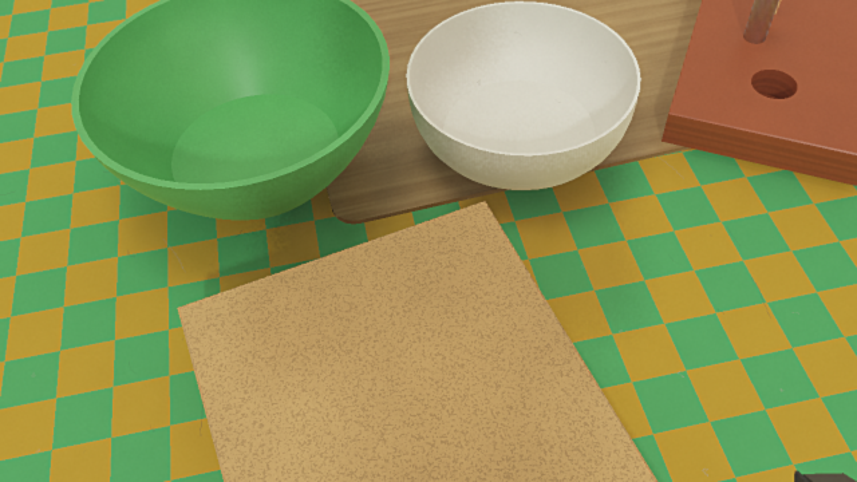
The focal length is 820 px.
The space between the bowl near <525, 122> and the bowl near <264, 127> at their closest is 9 mm.
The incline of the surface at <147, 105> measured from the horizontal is 58°.
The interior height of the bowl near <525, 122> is 32 mm.
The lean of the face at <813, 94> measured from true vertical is 90°.
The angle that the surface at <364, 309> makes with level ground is 0°.
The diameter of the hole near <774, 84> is 18 mm.
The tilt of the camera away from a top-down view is 38°.
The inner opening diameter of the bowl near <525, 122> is 88 mm.
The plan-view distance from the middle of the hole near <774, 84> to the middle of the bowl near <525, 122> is 106 mm.
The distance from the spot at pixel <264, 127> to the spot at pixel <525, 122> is 111 mm.
